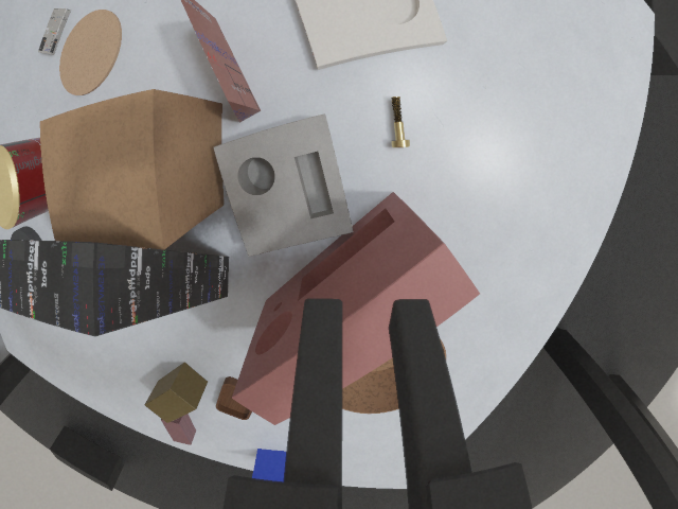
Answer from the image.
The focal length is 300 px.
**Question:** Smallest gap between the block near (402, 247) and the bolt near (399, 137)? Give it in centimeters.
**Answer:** 3.8 cm.

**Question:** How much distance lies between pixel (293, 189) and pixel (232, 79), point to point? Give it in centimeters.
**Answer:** 9.3 cm.

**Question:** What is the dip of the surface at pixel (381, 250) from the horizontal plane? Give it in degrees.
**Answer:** 90 degrees.

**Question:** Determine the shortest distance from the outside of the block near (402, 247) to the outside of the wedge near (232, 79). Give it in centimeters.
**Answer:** 12.6 cm.

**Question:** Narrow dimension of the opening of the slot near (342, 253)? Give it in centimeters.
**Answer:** 3.8 cm.

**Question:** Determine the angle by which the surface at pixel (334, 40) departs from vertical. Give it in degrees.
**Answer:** 90 degrees.

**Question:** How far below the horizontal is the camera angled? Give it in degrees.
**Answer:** 67 degrees.

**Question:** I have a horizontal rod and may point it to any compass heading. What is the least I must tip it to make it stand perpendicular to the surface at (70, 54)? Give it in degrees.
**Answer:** 90 degrees.

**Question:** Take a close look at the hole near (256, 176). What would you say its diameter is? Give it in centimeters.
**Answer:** 2.9 cm.

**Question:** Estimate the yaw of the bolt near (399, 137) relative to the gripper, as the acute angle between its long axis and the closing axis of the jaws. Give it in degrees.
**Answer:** 82 degrees.

